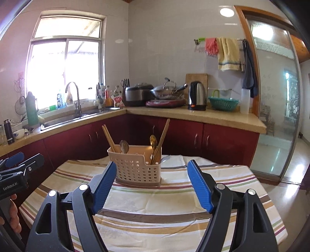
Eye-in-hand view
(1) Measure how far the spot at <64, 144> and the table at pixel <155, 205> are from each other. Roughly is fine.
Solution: Close to 738 mm.
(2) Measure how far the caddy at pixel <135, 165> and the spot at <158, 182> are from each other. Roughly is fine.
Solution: Close to 109 mm.
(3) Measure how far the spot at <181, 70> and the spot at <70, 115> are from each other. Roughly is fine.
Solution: Close to 1355 mm.
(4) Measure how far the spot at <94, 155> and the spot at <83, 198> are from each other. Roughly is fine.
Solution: Close to 949 mm.
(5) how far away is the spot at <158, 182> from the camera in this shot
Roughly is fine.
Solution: Maybe 410 mm.
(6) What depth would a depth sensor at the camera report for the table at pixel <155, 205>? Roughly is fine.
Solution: Maybe 331 mm.
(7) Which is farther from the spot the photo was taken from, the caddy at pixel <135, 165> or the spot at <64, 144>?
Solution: The spot at <64, 144>, it's more distant.
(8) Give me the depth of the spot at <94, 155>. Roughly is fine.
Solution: Maybe 895 mm.
